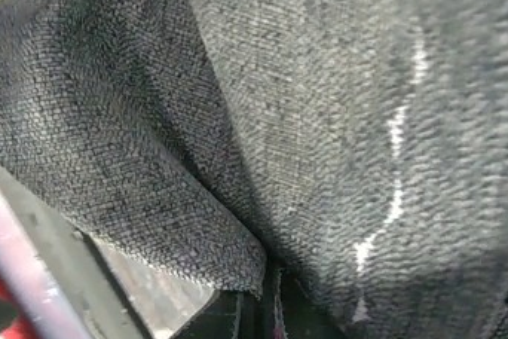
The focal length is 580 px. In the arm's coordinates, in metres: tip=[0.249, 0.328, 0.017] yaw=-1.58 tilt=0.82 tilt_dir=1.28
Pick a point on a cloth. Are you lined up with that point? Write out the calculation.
Cloth: pixel (430, 66)
Going straight down, the gripper lands at: (289, 248)
Gap right in the image ~ 0.039 m
Gap up in the image ~ 0.071 m
Image right, in the arm's axes = (cos(yaw), sin(yaw)) = (cos(-1.58), sin(-1.58)) = (-0.009, -1.000)
Image up, in the arm's axes = (-sin(yaw), cos(yaw)) = (1.000, -0.009)
Move = gap right * image right + gap up * image up = 0.039 * (-0.009, -1.000) + 0.071 * (1.000, -0.009) = (0.071, -0.040) m
Goal = tip + move = (0.249, 0.328) + (0.071, -0.040) = (0.320, 0.288) m
Distance to move = sqrt(0.071**2 + (-0.040)**2) = 0.081 m
Lined up (within 0.02 m)? 0.081 >= 0.02, so no
